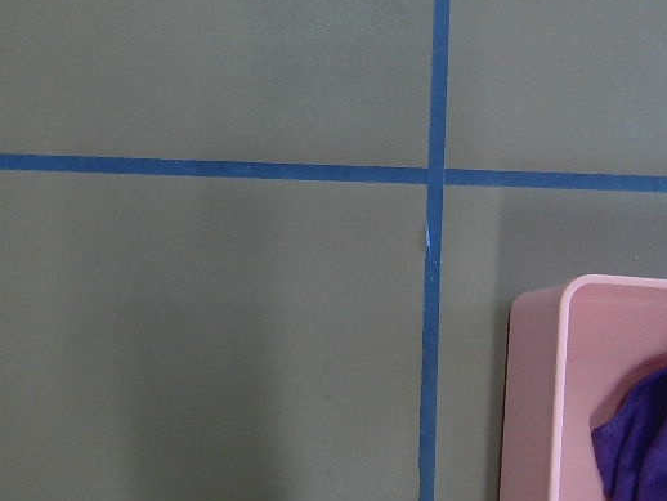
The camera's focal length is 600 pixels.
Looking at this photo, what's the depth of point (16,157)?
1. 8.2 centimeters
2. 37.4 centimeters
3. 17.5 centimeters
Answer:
2. 37.4 centimeters
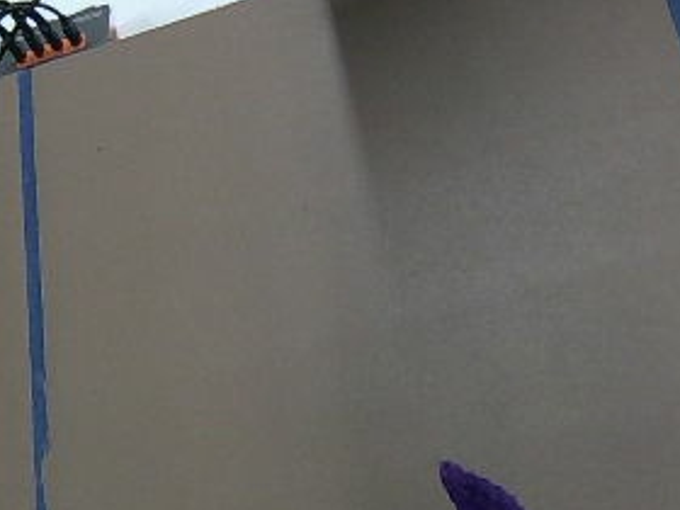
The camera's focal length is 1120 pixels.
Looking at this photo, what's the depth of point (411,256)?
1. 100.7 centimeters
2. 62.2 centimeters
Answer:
2. 62.2 centimeters
